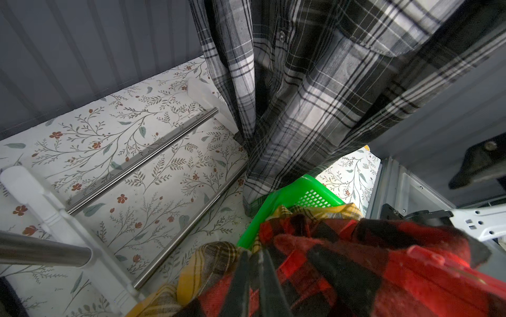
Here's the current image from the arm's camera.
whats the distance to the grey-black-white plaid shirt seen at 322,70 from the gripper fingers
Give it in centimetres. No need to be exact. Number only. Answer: 19
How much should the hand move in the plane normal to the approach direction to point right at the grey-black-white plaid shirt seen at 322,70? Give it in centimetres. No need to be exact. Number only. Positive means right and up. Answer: [8, 8]
